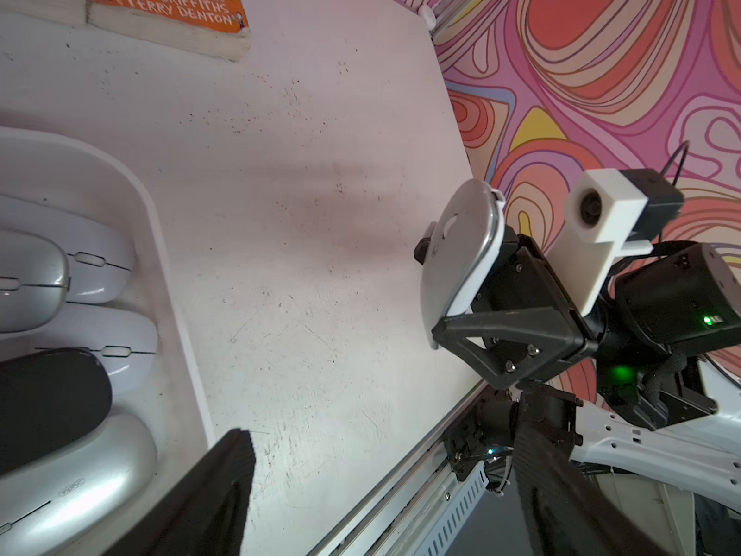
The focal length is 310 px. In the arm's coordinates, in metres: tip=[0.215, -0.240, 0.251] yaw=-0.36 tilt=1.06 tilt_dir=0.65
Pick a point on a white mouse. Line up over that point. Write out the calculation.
White mouse: at (119, 334)
Spot straight below the gripper: (196, 416)
Gap right in the image ≈ -0.064 m
Gap up in the image ≈ 0.053 m
Image right, in the arm's axes = (cos(yaw), sin(yaw)) = (cos(-0.36), sin(-0.36)) = (0.936, -0.352)
Image up, in the arm's axes = (-sin(yaw), cos(yaw)) = (0.352, 0.936)
Move = gap right × image right + gap up × image up = -0.064 × (0.936, -0.352) + 0.053 × (0.352, 0.936) = (-0.041, 0.072) m
New position = tip + move = (0.215, -0.240) + (-0.041, 0.072) = (0.174, -0.168) m
Length of the move = √((-0.041)² + 0.072²) = 0.083 m
Lined up to begin with (within 0.02 m)? 0.083 ≥ 0.02, so no
